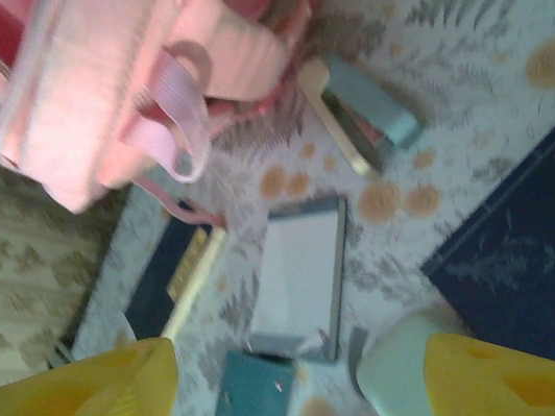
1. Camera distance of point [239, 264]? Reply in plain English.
Roughly 465 millimetres.
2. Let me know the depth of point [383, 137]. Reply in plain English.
362 millimetres.
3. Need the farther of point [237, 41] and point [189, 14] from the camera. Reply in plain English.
It's point [237, 41].
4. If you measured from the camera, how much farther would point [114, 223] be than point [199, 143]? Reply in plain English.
Point [114, 223] is farther by 537 millimetres.
